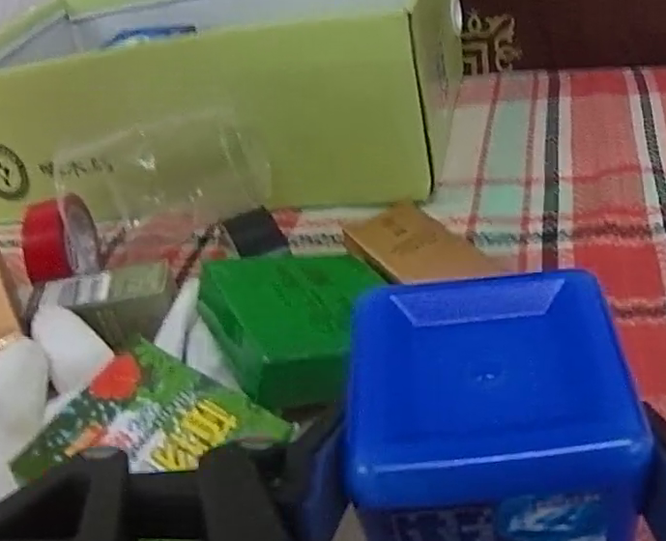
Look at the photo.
Q: Say which is more distant from the camera: the point at column 390, row 196 or the point at column 324, row 297.
(1) the point at column 324, row 297 (2) the point at column 390, row 196
A: (2)
Q: Say which is more distant from the camera: the point at column 216, row 69 or the point at column 528, row 515.
(1) the point at column 216, row 69 (2) the point at column 528, row 515
A: (1)
Q: Say which is more distant from the camera: the point at column 93, row 519 or the point at column 309, row 402.
(1) the point at column 93, row 519 (2) the point at column 309, row 402
A: (2)
Q: How far away does the point at column 614, row 108 sit from the point where this was shot?
(1) 204 mm (2) 348 mm
A: (2)
